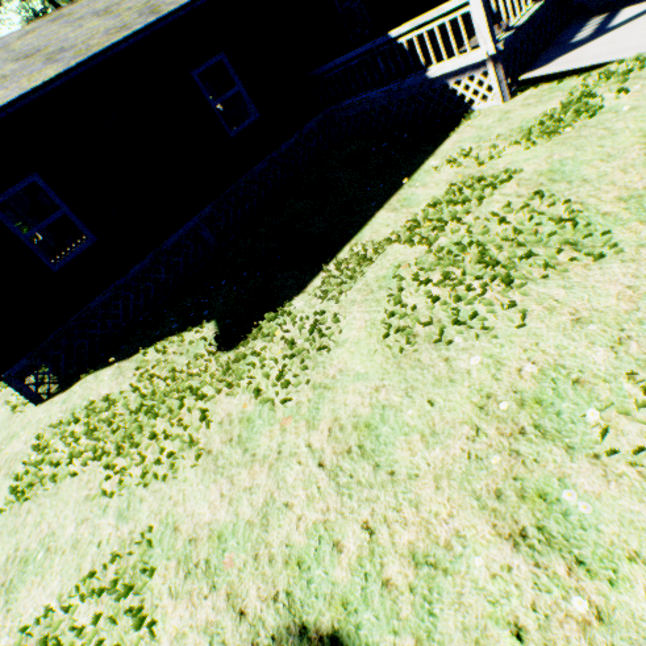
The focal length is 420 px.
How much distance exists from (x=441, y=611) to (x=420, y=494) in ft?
2.40

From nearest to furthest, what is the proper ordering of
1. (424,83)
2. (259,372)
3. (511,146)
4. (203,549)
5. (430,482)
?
(430,482), (203,549), (259,372), (511,146), (424,83)

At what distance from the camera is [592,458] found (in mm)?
2856

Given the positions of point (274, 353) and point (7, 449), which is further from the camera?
point (7, 449)

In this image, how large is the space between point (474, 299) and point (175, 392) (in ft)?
13.6

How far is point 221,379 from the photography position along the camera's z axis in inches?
216

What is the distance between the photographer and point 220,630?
3162mm

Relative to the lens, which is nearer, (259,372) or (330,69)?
(259,372)

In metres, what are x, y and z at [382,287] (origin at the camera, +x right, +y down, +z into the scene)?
(0.75, -0.47, 5.40)

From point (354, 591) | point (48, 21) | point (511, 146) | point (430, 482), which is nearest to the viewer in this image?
point (354, 591)

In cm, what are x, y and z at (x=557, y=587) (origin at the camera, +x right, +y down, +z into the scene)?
(133, 149, 250)

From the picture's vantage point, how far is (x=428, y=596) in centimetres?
274

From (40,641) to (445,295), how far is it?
508 centimetres

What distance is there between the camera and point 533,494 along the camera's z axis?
9.43ft

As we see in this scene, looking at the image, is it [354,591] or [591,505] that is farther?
[354,591]

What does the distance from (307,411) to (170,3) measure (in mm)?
8545

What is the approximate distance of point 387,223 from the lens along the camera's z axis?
7.09 meters

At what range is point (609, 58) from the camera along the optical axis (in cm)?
708

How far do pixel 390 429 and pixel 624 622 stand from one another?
184 centimetres

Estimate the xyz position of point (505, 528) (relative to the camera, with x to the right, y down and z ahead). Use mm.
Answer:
(1175, 1316, 2813)

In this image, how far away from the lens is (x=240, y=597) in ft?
10.7

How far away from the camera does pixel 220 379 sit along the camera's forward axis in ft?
18.0

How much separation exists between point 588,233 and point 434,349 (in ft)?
6.17
